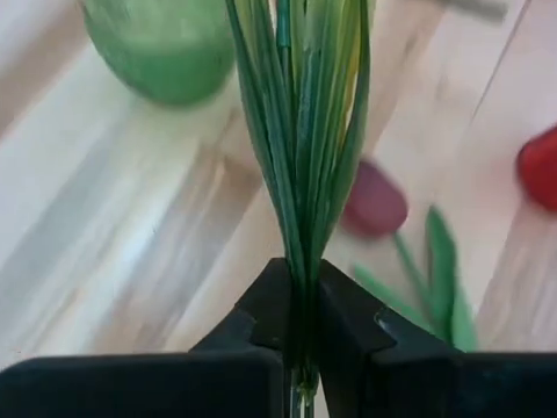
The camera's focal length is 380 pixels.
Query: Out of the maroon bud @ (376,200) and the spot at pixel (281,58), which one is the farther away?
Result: the maroon bud @ (376,200)
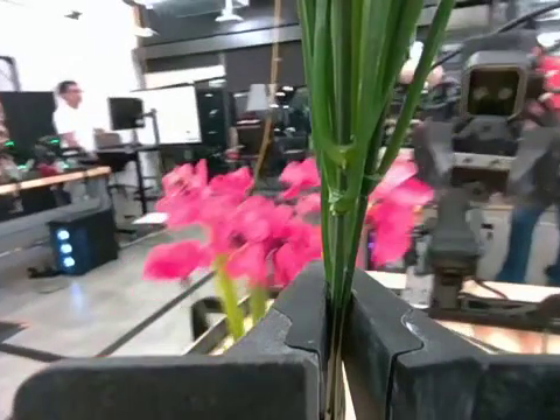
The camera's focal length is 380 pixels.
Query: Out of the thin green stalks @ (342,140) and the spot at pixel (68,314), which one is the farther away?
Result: the spot at pixel (68,314)
